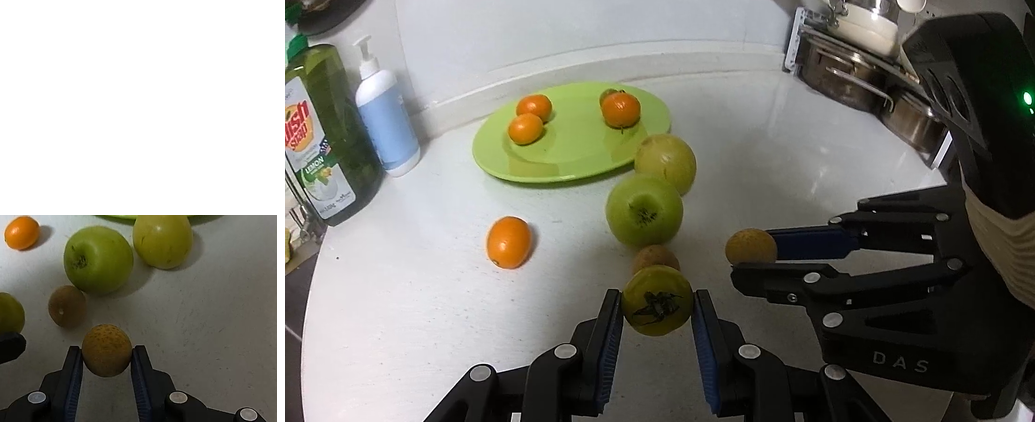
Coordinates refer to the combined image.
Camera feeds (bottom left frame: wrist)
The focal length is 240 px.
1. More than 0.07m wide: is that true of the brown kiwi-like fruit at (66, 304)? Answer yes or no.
No.
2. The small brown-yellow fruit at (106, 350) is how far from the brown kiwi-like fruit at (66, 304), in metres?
0.056m
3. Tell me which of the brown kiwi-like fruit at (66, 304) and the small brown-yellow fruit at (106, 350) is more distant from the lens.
Probably the brown kiwi-like fruit.
